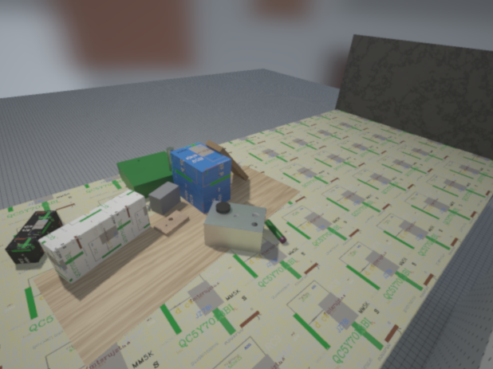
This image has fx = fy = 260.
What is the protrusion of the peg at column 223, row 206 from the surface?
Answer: About 9 millimeters
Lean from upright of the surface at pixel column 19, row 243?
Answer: About 90 deg
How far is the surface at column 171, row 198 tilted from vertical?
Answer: About 1 deg
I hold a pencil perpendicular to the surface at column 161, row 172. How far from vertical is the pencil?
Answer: About 0 deg
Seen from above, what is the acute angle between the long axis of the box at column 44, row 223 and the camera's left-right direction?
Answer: About 82 deg
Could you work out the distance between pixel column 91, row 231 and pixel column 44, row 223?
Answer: About 150 millimeters
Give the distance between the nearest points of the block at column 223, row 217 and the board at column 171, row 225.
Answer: About 61 millimeters
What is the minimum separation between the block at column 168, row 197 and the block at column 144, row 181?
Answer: About 30 millimeters
